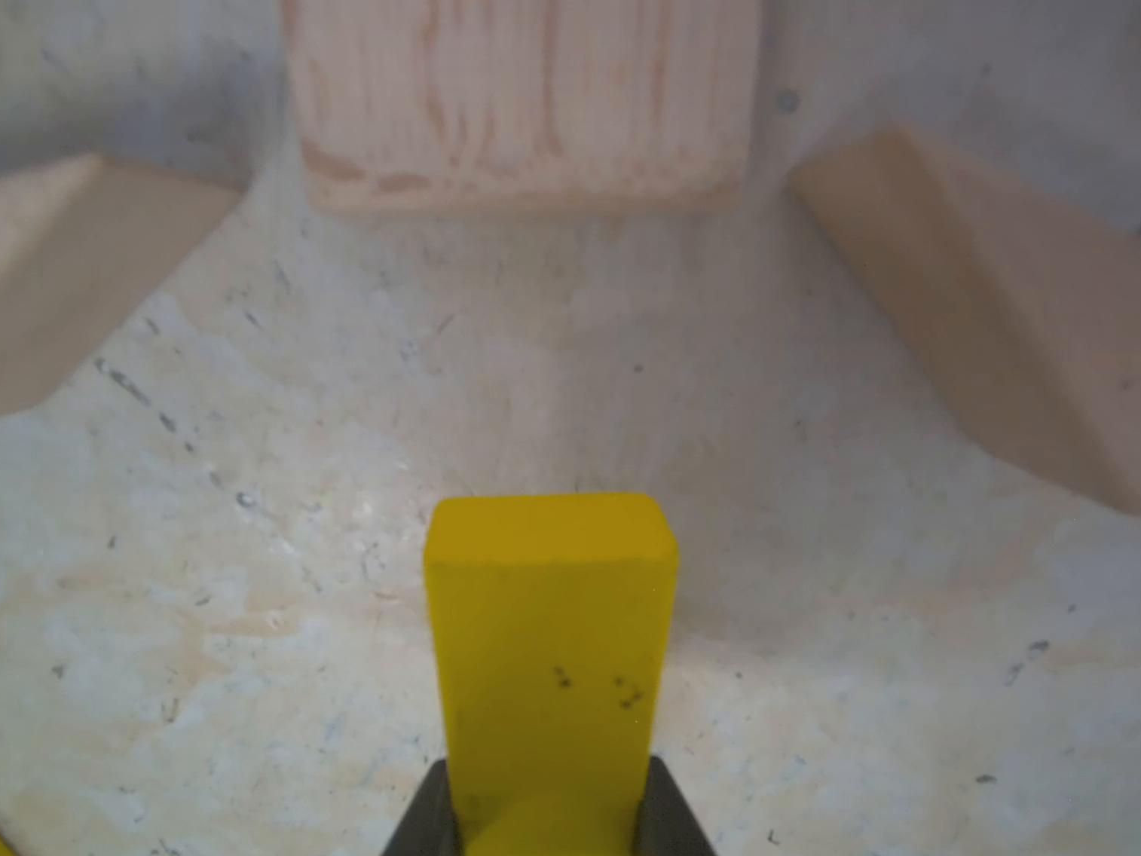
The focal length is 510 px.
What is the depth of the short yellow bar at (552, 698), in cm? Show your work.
True size ≈ 2.8 cm
Edges: (441, 698), (657, 698)
Size in the image = 657 − 441 = 216 px
Depth = focal length × true size ÷ size in the image = 510 × 2.8 ÷ 216 = 6.6 cm
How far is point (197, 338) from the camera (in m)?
0.088
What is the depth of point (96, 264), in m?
0.070
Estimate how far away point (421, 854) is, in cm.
6.9
